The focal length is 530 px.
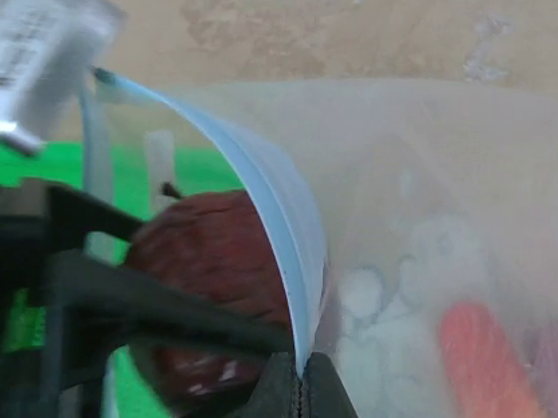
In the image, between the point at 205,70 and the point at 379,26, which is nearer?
the point at 379,26

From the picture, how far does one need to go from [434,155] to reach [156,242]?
0.875ft

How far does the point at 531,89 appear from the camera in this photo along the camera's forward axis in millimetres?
366

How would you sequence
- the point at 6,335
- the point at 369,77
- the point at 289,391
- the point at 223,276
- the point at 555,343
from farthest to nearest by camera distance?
the point at 369,77
the point at 555,343
the point at 223,276
the point at 6,335
the point at 289,391

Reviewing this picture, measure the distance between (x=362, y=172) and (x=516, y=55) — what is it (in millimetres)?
140

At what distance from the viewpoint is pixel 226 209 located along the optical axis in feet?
0.550

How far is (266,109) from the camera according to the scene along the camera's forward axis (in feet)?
1.457

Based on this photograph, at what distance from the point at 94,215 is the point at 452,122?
28.3cm

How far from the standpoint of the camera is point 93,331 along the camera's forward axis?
0.120 m

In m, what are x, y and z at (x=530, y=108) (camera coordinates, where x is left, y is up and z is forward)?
(-0.176, 0.070, 0.363)

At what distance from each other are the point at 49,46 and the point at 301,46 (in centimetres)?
35.5

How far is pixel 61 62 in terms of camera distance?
11.8 centimetres

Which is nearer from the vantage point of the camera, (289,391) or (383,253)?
(289,391)

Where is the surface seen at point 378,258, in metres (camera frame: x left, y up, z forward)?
(-0.070, -0.035, 0.369)

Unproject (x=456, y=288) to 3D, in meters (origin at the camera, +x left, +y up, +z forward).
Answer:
(-0.117, -0.052, 0.345)

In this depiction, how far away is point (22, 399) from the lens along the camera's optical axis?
110 mm

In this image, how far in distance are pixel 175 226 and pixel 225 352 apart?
4.5cm

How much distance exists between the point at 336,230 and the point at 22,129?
11.47 inches

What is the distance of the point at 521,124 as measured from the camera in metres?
0.362

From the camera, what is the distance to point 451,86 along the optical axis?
389 millimetres

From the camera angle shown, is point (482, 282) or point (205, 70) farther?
point (205, 70)

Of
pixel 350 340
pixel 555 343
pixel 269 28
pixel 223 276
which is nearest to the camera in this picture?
pixel 223 276

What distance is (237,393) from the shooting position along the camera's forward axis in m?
0.151
